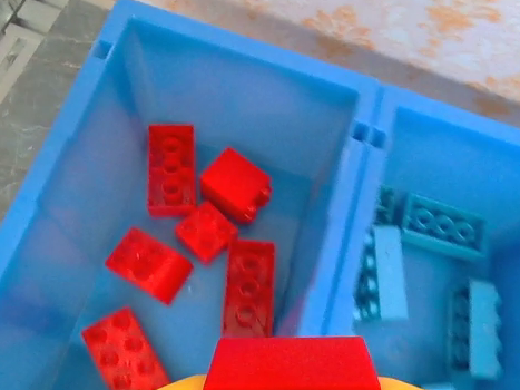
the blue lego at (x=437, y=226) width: 3.5 cm
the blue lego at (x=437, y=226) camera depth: 32.4 cm
